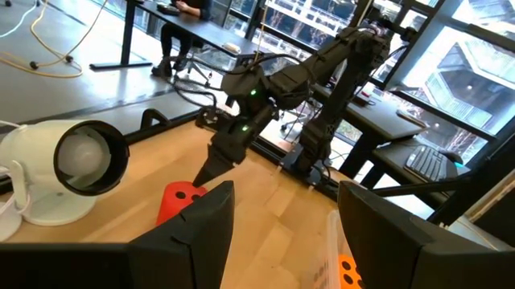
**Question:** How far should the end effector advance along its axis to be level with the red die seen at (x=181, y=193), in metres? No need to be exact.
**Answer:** Along where the gripper points, the separation between its tips and the red die seen at (x=181, y=193) is 0.33 metres.

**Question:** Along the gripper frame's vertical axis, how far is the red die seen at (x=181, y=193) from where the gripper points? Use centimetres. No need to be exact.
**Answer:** The gripper's vertical error to the red die seen at (x=181, y=193), expressed in its own frame, is 19 centimetres down.

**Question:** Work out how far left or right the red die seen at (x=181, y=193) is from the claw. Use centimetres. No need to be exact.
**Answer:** Centering the tool tip on the red die seen at (x=181, y=193) calls for a sideways translation of 16 centimetres to the left.

